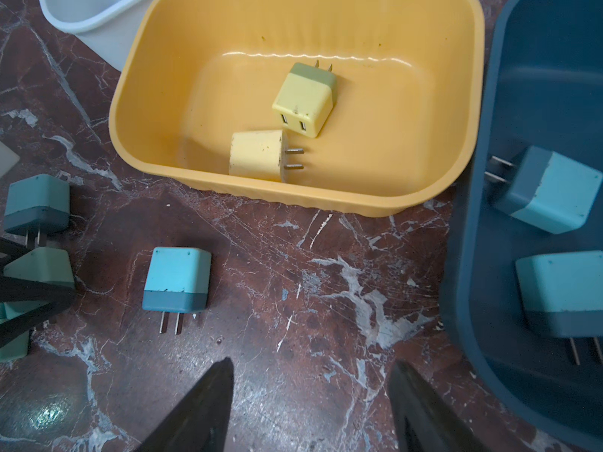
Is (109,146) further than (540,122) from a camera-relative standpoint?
Yes

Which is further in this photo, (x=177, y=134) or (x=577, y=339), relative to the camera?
(x=177, y=134)

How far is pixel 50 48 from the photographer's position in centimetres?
31.6

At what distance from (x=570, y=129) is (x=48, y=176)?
1.471 ft

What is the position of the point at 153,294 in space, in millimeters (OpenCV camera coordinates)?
(-111, 48, 194)

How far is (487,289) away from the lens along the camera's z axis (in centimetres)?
17.4

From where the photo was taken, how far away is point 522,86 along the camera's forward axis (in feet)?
0.66

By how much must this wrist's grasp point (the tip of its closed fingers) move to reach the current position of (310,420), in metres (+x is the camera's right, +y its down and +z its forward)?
(0.003, 0.079, 0.086)

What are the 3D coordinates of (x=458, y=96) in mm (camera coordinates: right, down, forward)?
(101, -78, 161)

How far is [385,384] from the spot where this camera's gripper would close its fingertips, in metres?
0.11

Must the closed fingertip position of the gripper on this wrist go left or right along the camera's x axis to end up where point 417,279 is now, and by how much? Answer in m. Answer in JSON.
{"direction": "right", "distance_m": 0.084}

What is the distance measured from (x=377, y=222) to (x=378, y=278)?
0.04 meters

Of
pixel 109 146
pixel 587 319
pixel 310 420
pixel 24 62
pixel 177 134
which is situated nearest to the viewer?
pixel 587 319

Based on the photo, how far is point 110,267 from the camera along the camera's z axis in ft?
0.78

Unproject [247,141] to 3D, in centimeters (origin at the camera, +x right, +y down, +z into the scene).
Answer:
(-4.3, -6.3, 20.4)

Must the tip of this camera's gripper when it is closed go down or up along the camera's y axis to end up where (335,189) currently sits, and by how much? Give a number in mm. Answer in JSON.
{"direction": "up", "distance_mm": 80}

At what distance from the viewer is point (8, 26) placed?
339 millimetres

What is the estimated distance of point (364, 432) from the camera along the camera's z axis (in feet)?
0.57

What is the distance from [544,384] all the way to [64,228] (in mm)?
402

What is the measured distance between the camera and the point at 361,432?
174mm

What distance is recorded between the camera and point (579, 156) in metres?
0.18

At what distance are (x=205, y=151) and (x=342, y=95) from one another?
13.5 centimetres

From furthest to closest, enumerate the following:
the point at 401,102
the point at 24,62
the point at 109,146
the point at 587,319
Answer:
the point at 24,62 > the point at 109,146 > the point at 401,102 > the point at 587,319

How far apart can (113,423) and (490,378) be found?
0.27 metres

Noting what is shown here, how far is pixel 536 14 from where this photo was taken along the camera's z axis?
166mm

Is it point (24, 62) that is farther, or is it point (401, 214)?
point (24, 62)

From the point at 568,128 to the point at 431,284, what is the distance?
0.505 feet
